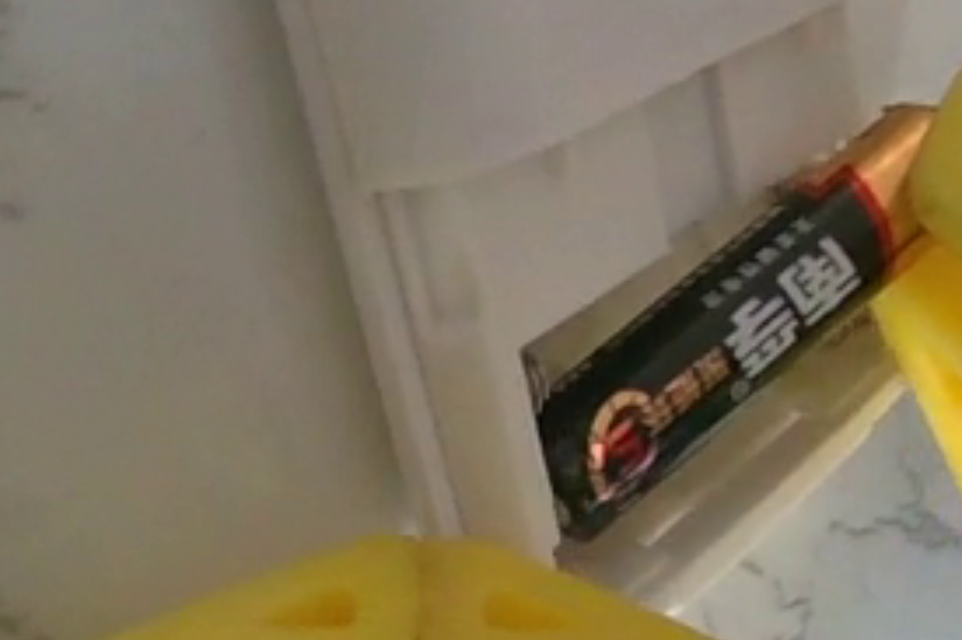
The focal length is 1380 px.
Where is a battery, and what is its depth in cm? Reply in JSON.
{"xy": [820, 243], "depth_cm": 10.3}
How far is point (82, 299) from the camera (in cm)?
8.2
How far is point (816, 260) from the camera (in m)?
0.103
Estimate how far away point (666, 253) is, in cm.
10.0
